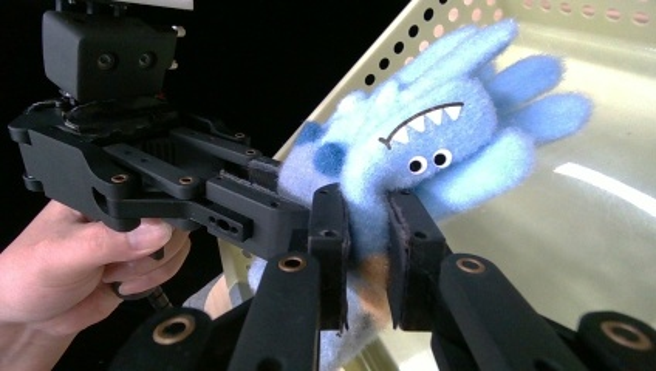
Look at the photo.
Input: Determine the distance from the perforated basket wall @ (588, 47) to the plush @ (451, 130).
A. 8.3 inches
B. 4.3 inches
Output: A.
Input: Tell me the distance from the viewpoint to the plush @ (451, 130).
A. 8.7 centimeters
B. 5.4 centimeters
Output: A.
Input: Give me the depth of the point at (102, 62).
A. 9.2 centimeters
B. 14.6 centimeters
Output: B.
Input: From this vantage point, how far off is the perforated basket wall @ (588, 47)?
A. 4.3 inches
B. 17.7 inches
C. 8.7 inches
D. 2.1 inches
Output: C.
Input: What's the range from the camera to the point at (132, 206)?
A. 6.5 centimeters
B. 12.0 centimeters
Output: B.
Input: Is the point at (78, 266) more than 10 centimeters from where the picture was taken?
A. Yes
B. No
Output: A.
